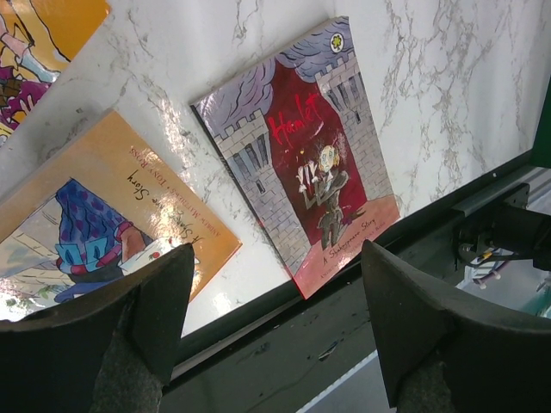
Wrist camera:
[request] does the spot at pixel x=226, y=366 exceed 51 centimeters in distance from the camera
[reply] nope
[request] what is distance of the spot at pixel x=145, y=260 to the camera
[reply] 21.0 centimeters, roughly.
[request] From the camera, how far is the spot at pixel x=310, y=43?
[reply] Somewhere near 23.3 centimeters.
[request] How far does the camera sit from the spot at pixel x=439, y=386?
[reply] Looks like 7.5 centimeters.
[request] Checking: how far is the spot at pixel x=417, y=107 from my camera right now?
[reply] Roughly 33.4 centimeters.
